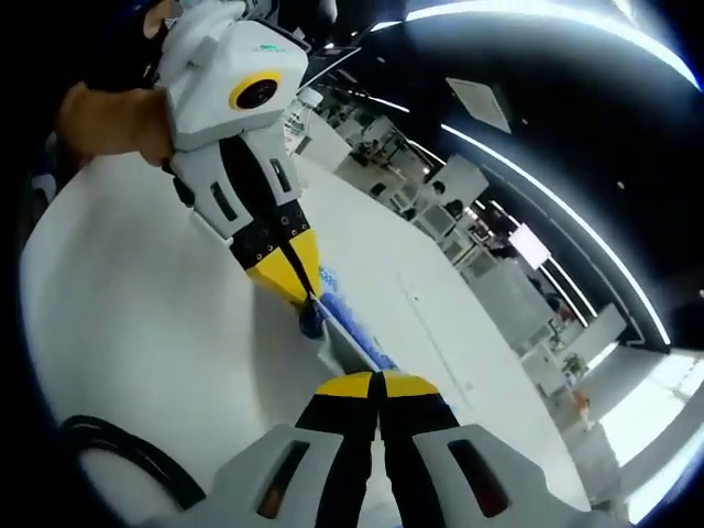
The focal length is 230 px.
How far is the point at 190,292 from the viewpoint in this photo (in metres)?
0.15

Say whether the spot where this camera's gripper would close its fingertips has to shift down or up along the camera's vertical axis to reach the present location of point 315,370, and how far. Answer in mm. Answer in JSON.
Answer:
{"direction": "down", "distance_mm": 36}

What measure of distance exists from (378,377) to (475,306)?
78.4 centimetres

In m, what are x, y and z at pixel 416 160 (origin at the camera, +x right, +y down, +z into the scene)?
(0.944, -2.426, 4.771)

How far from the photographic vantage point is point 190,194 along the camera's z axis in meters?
0.10

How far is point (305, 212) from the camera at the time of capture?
0.40 metres

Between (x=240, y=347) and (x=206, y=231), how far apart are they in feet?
0.45

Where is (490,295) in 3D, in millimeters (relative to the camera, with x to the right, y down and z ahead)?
(647, 149, 1188)

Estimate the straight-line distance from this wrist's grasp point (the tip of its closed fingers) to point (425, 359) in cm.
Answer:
22.5

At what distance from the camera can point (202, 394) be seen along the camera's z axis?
107 millimetres

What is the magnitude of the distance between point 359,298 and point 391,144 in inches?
208.28

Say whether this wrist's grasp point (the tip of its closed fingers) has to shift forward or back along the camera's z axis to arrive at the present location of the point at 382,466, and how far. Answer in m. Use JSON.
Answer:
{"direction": "forward", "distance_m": 0.022}

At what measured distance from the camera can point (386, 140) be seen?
15.573 ft

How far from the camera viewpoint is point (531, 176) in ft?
10.46

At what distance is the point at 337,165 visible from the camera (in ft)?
6.69

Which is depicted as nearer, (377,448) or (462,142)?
(377,448)

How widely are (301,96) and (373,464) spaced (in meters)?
0.41

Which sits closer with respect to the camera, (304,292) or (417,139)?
(304,292)

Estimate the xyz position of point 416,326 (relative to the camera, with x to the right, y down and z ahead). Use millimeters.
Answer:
(71, 97, 381)

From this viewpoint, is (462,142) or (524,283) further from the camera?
(462,142)

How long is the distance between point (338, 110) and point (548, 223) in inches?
216.30

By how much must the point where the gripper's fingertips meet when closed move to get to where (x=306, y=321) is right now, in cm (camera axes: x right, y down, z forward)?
(-5.6, -2.0, 2.0)

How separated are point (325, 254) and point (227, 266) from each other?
6.50 inches

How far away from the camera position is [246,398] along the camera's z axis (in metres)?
0.13

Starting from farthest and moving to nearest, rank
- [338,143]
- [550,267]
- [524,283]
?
[550,267]
[338,143]
[524,283]

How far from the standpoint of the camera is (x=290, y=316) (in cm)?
21.8

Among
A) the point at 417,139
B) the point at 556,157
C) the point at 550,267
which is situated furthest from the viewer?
the point at 417,139
